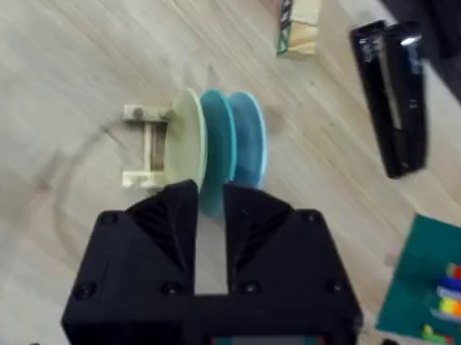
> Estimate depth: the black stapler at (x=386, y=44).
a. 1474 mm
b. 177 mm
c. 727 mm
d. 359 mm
d. 359 mm
